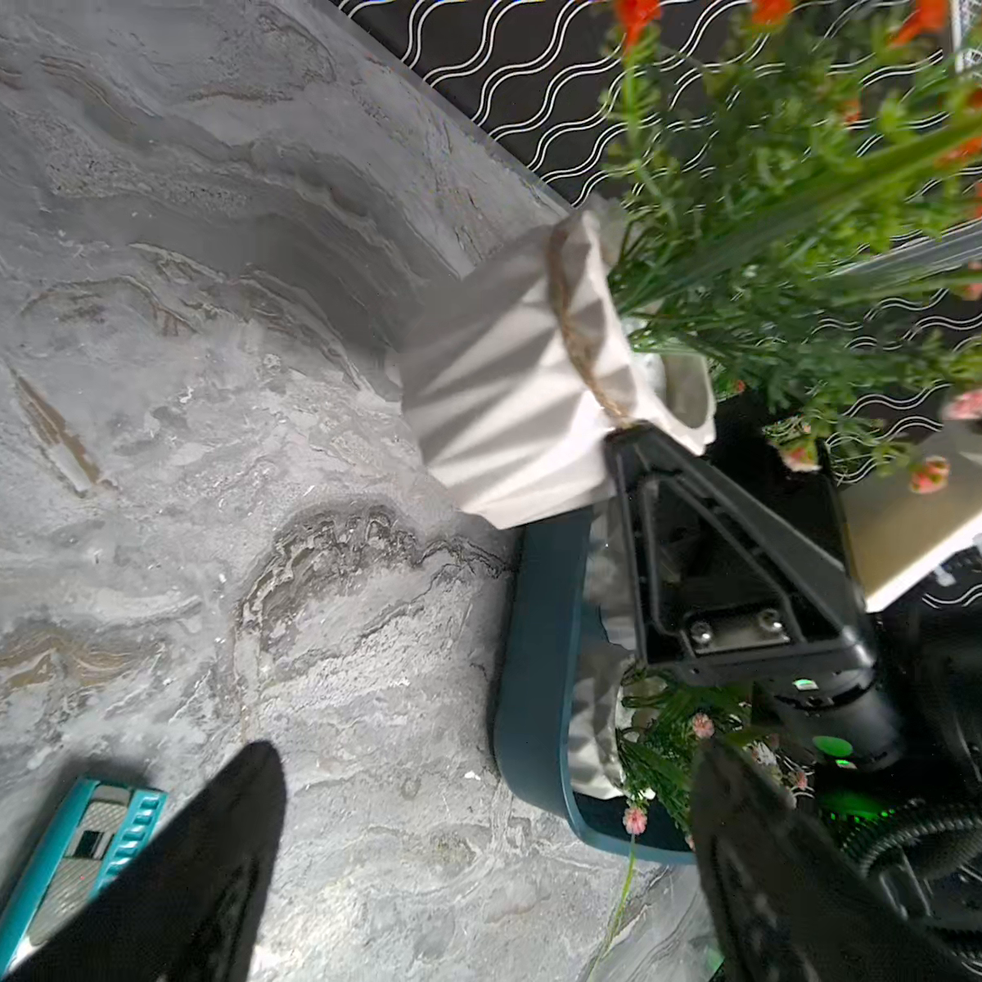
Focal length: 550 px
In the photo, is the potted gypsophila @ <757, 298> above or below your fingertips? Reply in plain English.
In the photo, the potted gypsophila @ <757, 298> is above the fingertips.
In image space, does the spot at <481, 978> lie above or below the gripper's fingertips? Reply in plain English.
The spot at <481, 978> appears below the gripper's fingertips in the photo.
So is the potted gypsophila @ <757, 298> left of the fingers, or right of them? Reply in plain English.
The lateral correction needed for the potted gypsophila @ <757, 298> is to the right.
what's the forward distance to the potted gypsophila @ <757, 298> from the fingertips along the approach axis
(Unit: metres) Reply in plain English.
Along where the gripper points, the separation between its tips and the potted gypsophila @ <757, 298> is 0.114 metres.
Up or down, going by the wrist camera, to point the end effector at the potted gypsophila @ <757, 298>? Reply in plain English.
Aiming the end effector at the potted gypsophila @ <757, 298> requires, in the camera image, a move up.
